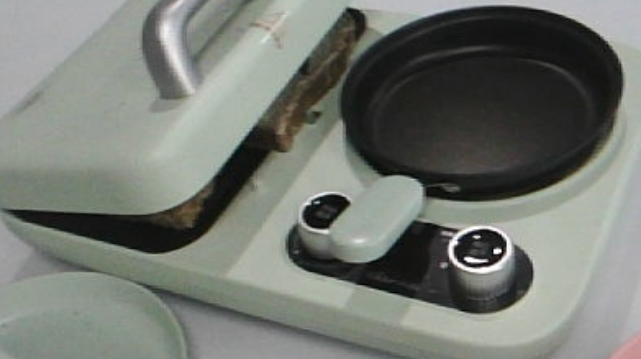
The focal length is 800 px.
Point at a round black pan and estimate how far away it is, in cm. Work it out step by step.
Pixel: (476, 100)
Edges: (341, 103), (617, 103)
Span in the image = 617 − 341 = 276 px
Real span ≈ 15.8 cm
Depth = focal length × real span / span in the image = 800 × 15.8 / 276 = 45.8 cm
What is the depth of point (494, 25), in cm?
51.9
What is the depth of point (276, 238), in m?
0.433
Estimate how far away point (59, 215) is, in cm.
46.6
